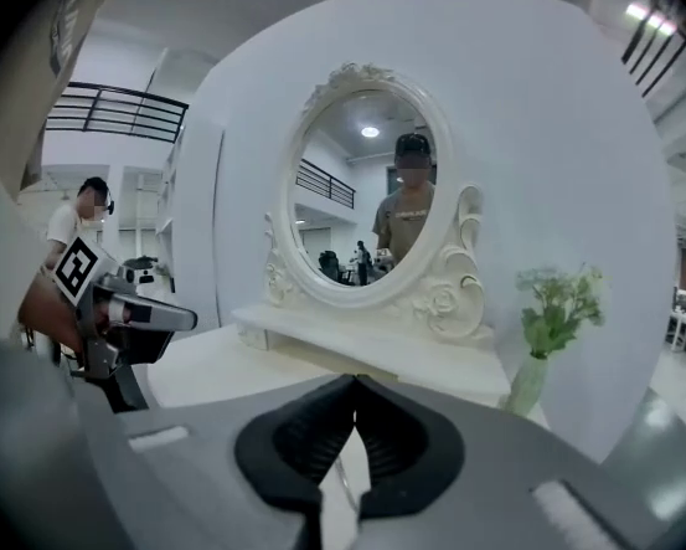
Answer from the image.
### does the point at [256, 138] exceed 40 centimeters in distance from the camera
a. No
b. Yes
b. Yes

### does the point at [213, 212] exceed 60 centimeters in distance from the camera
a. Yes
b. No
a. Yes

### does the point at [235, 270] exceed 200 centimeters in distance from the camera
a. Yes
b. No
b. No

